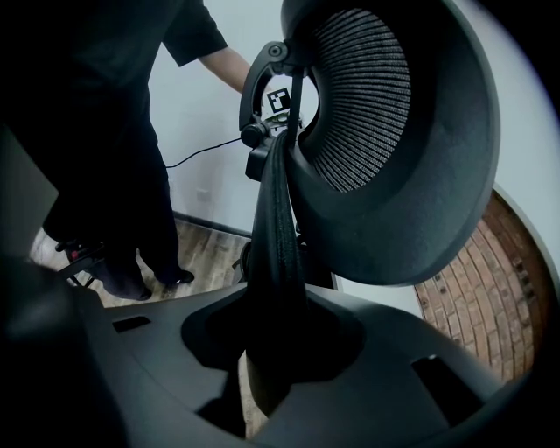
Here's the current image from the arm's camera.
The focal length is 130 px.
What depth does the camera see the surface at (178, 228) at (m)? 1.009
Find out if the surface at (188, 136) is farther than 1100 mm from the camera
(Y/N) N
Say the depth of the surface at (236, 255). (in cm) 110.1
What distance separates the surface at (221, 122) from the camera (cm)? 61.2
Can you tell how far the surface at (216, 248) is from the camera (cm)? 107.0
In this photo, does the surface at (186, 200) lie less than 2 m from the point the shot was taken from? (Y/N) Y
